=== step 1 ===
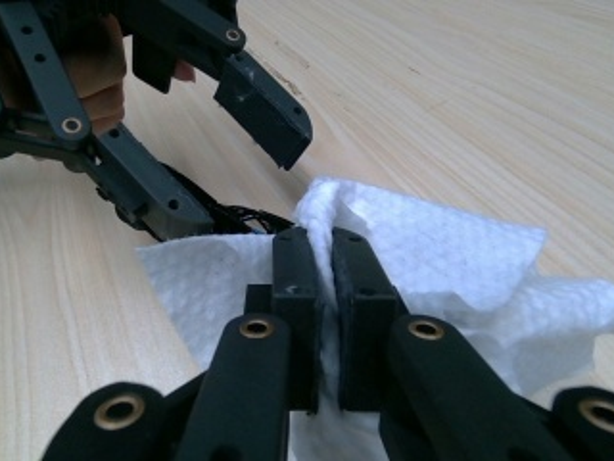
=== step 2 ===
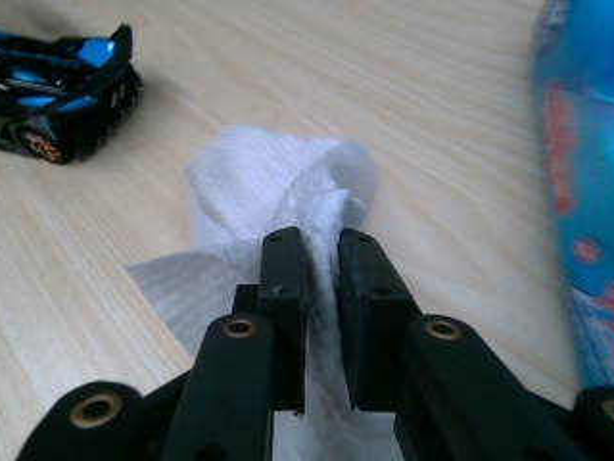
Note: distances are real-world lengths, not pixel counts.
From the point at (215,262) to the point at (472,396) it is 7.5 cm.
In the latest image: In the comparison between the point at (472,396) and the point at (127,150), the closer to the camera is the point at (472,396).
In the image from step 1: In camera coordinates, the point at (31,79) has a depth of 11.6 cm.
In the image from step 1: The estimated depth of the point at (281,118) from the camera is 14.9 cm.
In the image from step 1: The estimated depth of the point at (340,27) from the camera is 35.9 cm.
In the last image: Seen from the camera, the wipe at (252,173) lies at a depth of 17.7 cm.
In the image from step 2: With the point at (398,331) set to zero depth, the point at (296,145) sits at 11.2 cm.
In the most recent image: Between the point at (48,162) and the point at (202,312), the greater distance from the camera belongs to the point at (48,162).
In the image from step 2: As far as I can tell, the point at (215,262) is 11.2 cm from the camera.
